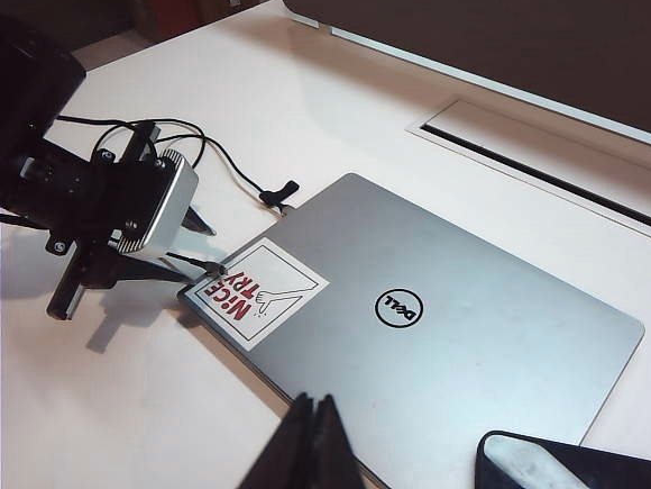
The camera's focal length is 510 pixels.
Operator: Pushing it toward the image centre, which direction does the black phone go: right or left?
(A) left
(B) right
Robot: (A)
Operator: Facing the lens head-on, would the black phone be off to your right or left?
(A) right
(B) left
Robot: (B)
